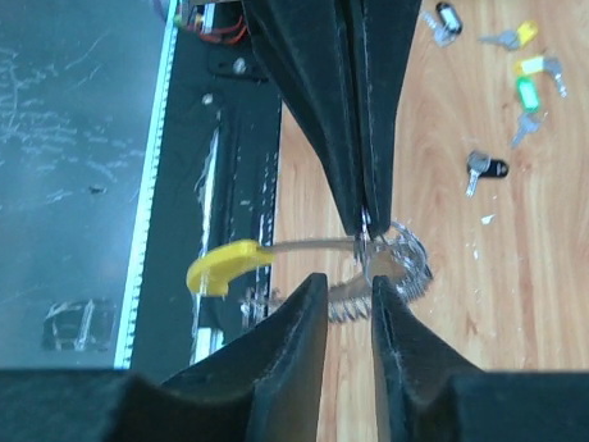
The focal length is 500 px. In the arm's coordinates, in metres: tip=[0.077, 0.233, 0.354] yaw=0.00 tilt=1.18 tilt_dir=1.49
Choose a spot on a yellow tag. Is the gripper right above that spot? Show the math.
Yellow tag: pixel (227, 267)
Going straight down, the gripper lands at: (292, 349)
Gap right in the image ≈ -0.039 m
Gap up in the image ≈ 0.013 m
Image right, in the arm's axes = (cos(yaw), sin(yaw)) = (cos(0.00), sin(0.00)) = (1.000, 0.000)
Image up, in the arm's axes = (-sin(yaw), cos(yaw)) = (0.000, 1.000)
Move = gap right × image right + gap up × image up = -0.039 × (1.000, 0.000) + 0.013 × (0.000, 1.000) = (-0.039, 0.013) m
New position = tip + move = (0.077, 0.233) + (-0.039, 0.013) = (0.038, 0.246) m
Distance to move = √((-0.039)² + 0.013²) = 0.041 m
Lined up (within 0.02 m)? 0.041 ≥ 0.02, so no
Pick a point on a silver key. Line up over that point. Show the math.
Silver key: pixel (478, 160)
Going straight down, the gripper lands at: (292, 349)
Gap right in the image ≈ 0.194 m
Gap up in the image ≈ 0.206 m
Image right, in the arm's axes = (cos(yaw), sin(yaw)) = (cos(0.00), sin(0.00)) = (1.000, 0.000)
Image up, in the arm's axes = (-sin(yaw), cos(yaw)) = (0.000, 1.000)
Move = gap right × image right + gap up × image up = 0.194 × (1.000, 0.000) + 0.206 × (0.000, 1.000) = (0.194, 0.206) m
New position = tip + move = (0.077, 0.233) + (0.194, 0.206) = (0.271, 0.439) m
Distance to move = √(0.194² + 0.206²) = 0.283 m
Already lined up (within 0.02 m)? 0.283 ≥ 0.02, so no
